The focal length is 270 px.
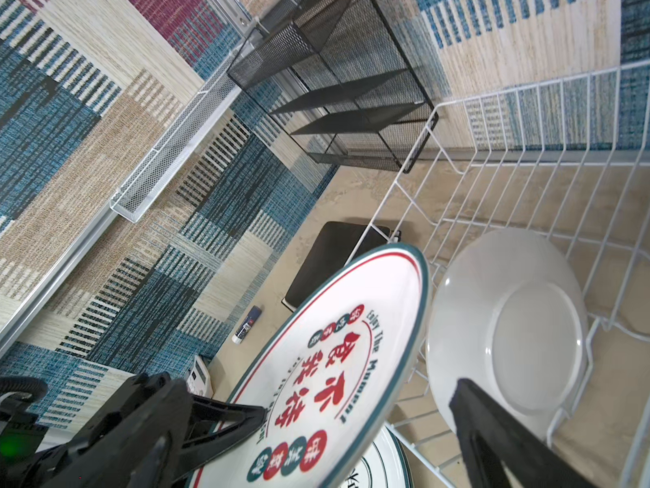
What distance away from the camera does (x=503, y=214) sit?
1.425 ft

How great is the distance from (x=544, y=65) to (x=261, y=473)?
526 millimetres

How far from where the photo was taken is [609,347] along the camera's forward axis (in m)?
0.288

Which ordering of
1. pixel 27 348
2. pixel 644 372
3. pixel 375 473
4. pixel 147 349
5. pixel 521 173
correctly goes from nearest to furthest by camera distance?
pixel 644 372, pixel 375 473, pixel 521 173, pixel 27 348, pixel 147 349

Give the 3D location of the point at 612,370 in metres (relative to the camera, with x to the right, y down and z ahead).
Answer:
(0.288, 0.119, 0.279)

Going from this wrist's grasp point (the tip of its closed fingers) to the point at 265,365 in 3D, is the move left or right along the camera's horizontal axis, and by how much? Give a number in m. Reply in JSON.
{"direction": "left", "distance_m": 0.051}

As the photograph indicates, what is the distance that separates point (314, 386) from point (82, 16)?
0.761m

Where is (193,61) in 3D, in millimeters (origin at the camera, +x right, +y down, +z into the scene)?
(-311, -403, 639)

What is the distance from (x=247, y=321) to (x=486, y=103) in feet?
2.197

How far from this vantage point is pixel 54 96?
0.524 metres

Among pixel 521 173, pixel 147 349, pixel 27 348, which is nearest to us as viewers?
pixel 521 173

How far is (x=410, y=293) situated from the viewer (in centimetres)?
15.4

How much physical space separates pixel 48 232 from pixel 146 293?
230mm

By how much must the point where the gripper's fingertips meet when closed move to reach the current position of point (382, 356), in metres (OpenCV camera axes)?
(0.031, 0.003, 0.043)

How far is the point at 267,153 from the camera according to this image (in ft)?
2.569

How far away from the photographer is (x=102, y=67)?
0.552 metres

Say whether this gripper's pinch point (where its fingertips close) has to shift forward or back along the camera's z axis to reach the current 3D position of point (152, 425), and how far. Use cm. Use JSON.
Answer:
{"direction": "back", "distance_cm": 2.0}

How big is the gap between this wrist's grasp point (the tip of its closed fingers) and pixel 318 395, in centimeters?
7.7

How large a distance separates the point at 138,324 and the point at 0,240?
30.8 centimetres

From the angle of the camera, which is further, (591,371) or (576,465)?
(591,371)

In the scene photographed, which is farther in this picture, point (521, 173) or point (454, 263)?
point (521, 173)

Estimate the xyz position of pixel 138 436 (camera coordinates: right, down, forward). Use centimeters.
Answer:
(-4.7, 4.6, 6.9)

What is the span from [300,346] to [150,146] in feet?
2.056

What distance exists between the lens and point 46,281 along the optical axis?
569mm

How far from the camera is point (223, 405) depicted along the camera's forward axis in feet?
0.705

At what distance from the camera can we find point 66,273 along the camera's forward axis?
1.910 feet
